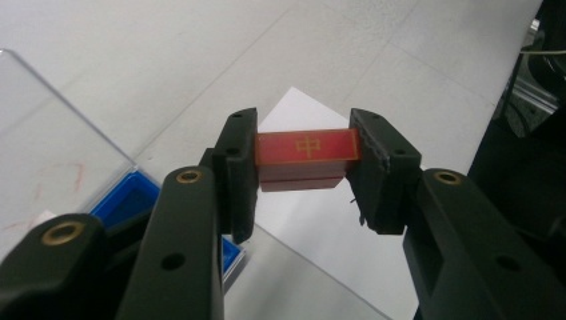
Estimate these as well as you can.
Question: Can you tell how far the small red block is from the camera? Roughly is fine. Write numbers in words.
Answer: Ten centimetres.

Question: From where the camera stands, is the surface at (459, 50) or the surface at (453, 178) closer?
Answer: The surface at (453, 178).

